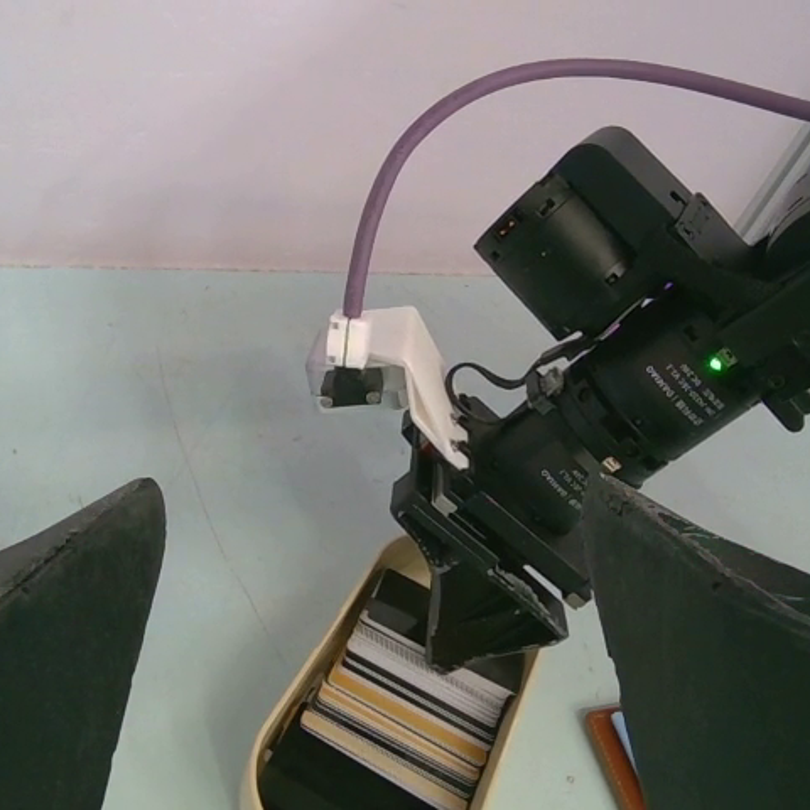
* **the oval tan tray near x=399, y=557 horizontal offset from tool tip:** 13 millimetres right.
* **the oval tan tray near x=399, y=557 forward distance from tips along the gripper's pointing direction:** 118 millimetres.
